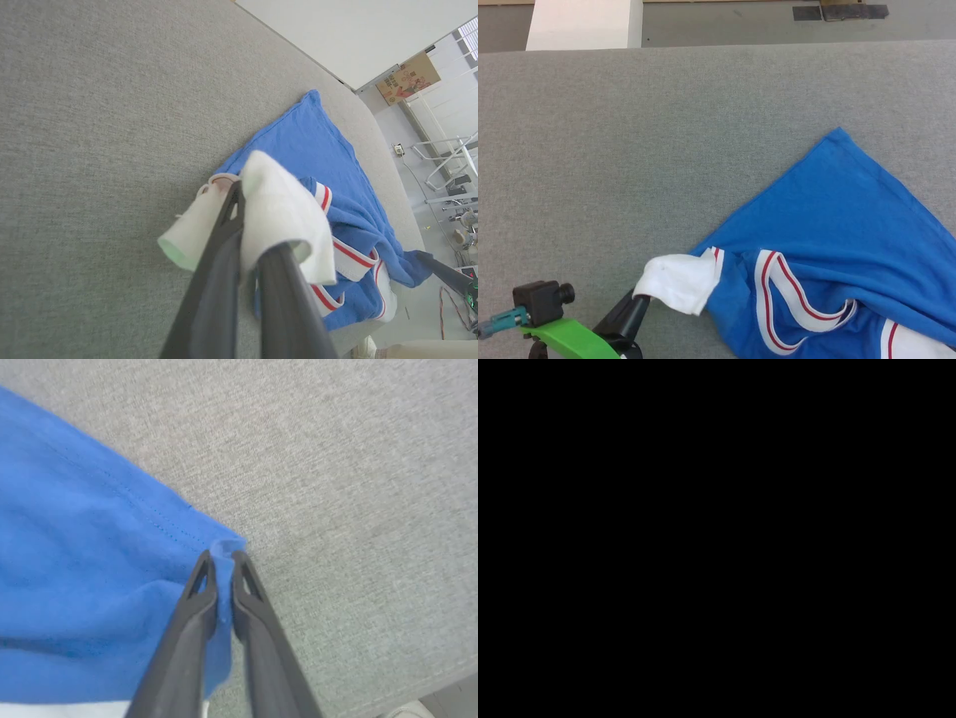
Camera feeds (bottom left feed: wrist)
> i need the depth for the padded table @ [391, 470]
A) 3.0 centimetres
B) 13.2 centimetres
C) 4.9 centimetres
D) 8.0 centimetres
B)
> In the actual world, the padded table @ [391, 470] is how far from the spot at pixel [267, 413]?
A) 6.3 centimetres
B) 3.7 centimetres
A)
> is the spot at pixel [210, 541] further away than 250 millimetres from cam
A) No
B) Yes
A)
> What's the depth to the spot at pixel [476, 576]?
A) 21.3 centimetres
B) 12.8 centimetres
B)
